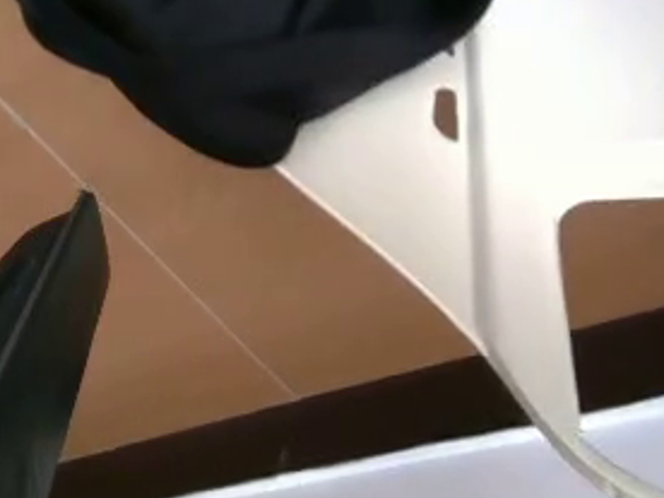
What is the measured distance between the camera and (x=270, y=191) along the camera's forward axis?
0.642 metres

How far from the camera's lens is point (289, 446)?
791 millimetres

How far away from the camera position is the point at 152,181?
65.8 centimetres

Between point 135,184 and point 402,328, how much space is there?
0.924 ft

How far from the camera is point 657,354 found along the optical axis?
62.3 centimetres

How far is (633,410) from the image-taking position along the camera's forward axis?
0.605m

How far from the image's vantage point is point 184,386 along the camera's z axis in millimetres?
868

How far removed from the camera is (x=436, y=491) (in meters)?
0.658

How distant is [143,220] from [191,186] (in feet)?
0.230

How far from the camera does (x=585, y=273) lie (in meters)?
0.661

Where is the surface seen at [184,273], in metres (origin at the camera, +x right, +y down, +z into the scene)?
(-0.140, 0.023, 0.738)

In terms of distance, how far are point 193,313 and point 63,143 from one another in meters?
0.222

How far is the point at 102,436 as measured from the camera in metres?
0.962

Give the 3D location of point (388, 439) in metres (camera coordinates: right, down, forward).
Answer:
(0.053, 0.177, 0.724)

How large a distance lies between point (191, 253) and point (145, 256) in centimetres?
4.6

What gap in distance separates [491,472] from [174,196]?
0.353 meters

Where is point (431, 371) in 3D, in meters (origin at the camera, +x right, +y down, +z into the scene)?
(0.096, 0.118, 0.748)
